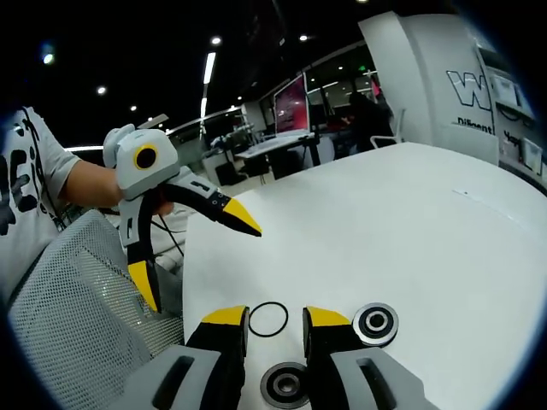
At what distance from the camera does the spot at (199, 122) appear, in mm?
4131 mm
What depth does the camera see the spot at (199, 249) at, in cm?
32.0 cm
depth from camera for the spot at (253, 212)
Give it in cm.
40.8 cm
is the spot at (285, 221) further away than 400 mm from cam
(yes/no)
No
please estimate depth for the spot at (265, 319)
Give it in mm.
166 mm
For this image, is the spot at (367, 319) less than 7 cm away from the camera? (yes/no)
No
